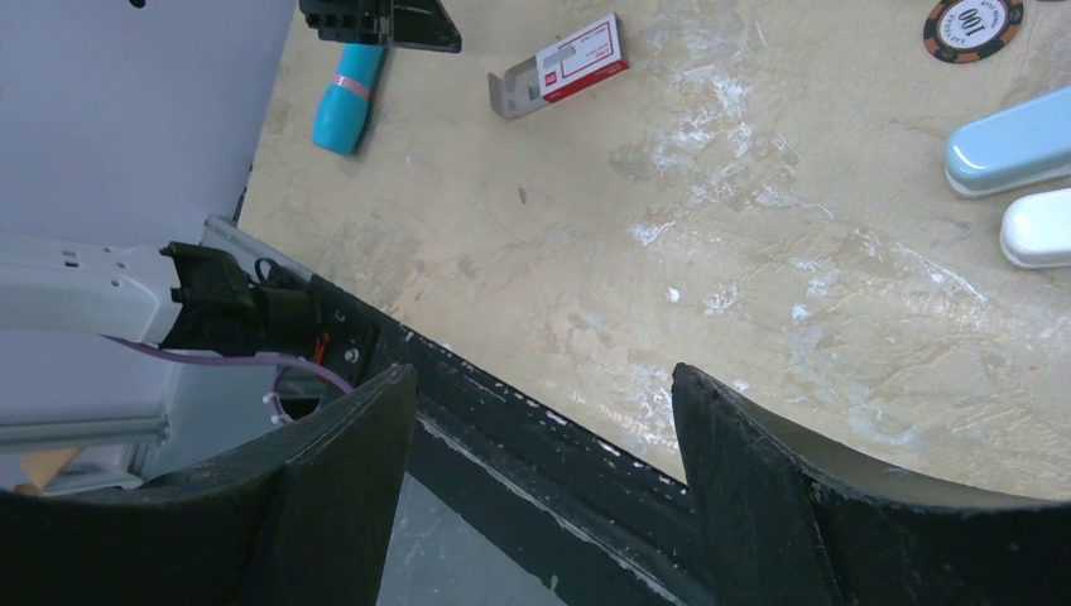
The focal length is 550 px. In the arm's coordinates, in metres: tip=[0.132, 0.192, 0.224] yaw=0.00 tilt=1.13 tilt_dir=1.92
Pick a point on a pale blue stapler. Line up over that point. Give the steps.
Pale blue stapler: pixel (1009, 150)
Going straight down, the gripper lands at: (752, 416)
Gap right in the picture ≈ 0.127 m
Gap up in the picture ≈ 0.111 m
Picture right, in the arm's axes = (cos(yaw), sin(yaw)) = (cos(0.00), sin(0.00)) = (1.000, 0.000)
Picture up, in the arm's axes = (-sin(yaw), cos(yaw)) = (0.000, 1.000)
Move = gap right × picture right + gap up × picture up = 0.127 × (1.000, 0.000) + 0.111 × (0.000, 1.000) = (0.127, 0.111) m
Target = tip + move = (0.132, 0.192) + (0.127, 0.111) = (0.259, 0.303) m
Distance to move = √(0.127² + 0.111²) = 0.169 m
Lined up to begin with (within 0.02 m)? 0.169 ≥ 0.02, so no
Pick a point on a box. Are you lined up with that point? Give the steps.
Box: pixel (581, 59)
Going straight down, the gripper lands at: (752, 416)
Gap right in the picture ≈ -0.092 m
Gap up in the picture ≈ 0.251 m
Picture right, in the arm's axes = (cos(yaw), sin(yaw)) = (cos(0.00), sin(0.00)) = (1.000, 0.000)
Picture up, in the arm's axes = (-sin(yaw), cos(yaw)) = (0.000, 1.000)
Move = gap right × picture right + gap up × picture up = -0.092 × (1.000, 0.000) + 0.251 × (0.000, 1.000) = (-0.092, 0.251) m
Target = tip + move = (0.132, 0.192) + (-0.092, 0.251) = (0.040, 0.443) m
Distance to move = √((-0.092)² + 0.251²) = 0.267 m
Lined up (within 0.02 m)? 0.267 ≥ 0.02, so no
